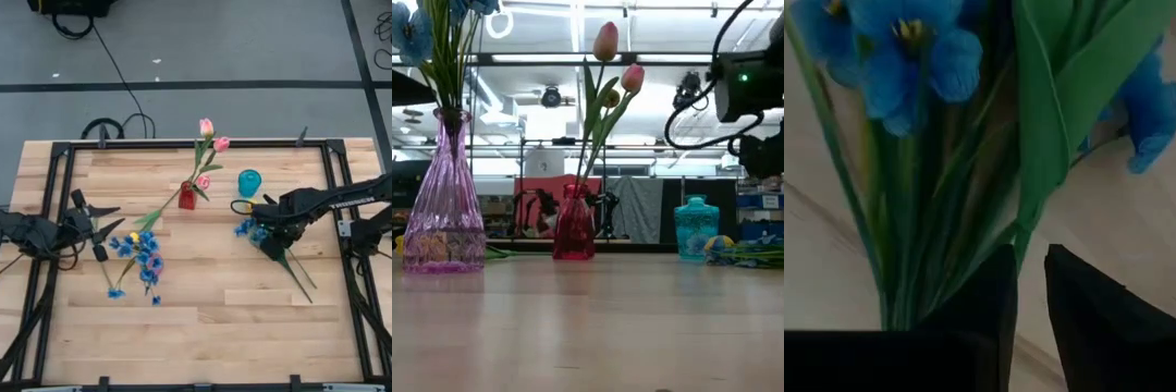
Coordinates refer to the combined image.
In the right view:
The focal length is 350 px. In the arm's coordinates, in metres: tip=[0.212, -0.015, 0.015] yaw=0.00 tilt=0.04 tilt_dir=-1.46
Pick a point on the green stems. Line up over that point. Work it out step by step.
Green stems: at (933, 235)
Going straight down, the gripper lands at: (1030, 237)
Offset right in the image ≈ -0.034 m
Offset up in the image ≈ -0.002 m
Image right, in the arm's axes = (cos(yaw), sin(yaw)) = (cos(0.00), sin(0.00)) = (1.000, 0.000)
Image up, in the arm's axes = (-sin(yaw), cos(yaw)) = (0.000, 1.000)
Move = offset right * image right + offset up * image up = -0.034 * (1.000, 0.000) + (-0.002) * (0.000, 1.000) = (-0.034, -0.002) m
New position = tip + move = (0.212, -0.015) + (-0.034, -0.002) = (0.178, -0.017) m
Length of the move = sqrt((-0.034)^2 + (-0.002)^2) = 0.034 m
Lined up to begin with (within 0.02 m)? 0.034 >= 0.02, so no
